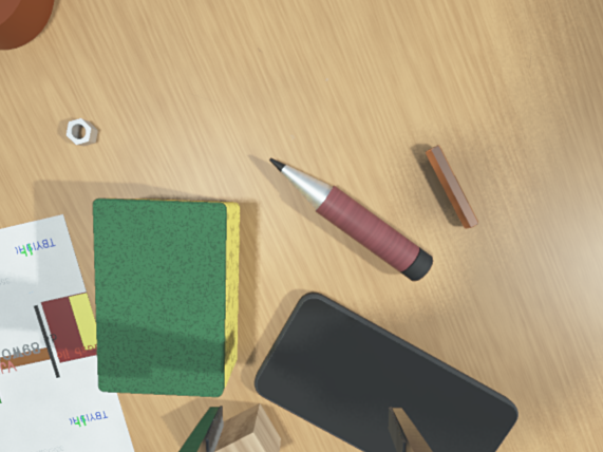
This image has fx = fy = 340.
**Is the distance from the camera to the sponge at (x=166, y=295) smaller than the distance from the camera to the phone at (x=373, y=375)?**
Yes.

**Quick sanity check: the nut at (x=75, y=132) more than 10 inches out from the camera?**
No.

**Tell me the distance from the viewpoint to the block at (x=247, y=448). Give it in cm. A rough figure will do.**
18 centimeters.

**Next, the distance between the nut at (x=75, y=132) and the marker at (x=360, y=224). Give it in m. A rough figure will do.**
0.17 meters.

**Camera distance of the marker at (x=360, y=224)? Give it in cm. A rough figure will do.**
18 centimeters.

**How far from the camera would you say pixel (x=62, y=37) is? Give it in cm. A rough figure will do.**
19 centimeters.

